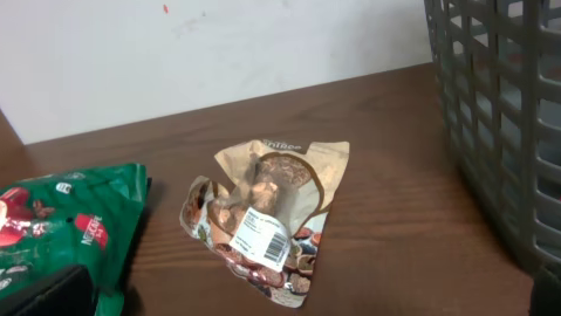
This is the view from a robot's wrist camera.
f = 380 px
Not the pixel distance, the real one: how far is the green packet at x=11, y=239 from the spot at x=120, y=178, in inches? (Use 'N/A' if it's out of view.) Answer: It comes to 4.4 inches.
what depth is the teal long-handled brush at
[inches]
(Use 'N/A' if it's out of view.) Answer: N/A
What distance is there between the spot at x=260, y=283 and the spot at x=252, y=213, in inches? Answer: About 2.4 inches.
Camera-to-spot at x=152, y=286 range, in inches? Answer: Maybe 13.2 inches.
